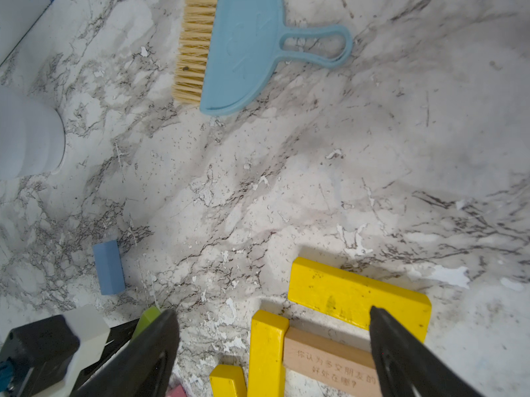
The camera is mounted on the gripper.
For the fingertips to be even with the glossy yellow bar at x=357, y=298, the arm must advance 4.6 centimeters.
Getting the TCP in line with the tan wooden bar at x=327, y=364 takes 4.4 centimeters to the right and 9.2 centimeters down.
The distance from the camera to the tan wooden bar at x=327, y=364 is 16.7 centimeters.
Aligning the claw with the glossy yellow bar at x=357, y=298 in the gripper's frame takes 6.1 centimeters to the right and 3.9 centimeters down.
